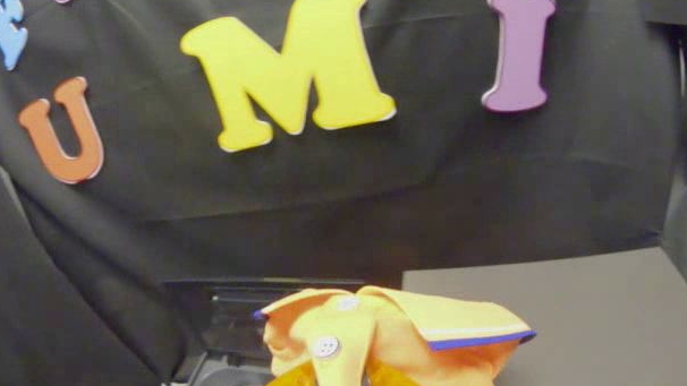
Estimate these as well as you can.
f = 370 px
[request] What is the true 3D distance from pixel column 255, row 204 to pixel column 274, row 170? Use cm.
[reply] About 10.9 centimetres
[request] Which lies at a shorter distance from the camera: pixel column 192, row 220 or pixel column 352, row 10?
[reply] Pixel column 352, row 10
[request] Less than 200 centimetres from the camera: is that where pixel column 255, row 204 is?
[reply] Yes
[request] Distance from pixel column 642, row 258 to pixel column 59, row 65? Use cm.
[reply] About 126.2 centimetres
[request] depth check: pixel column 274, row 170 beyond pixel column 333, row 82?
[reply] Yes
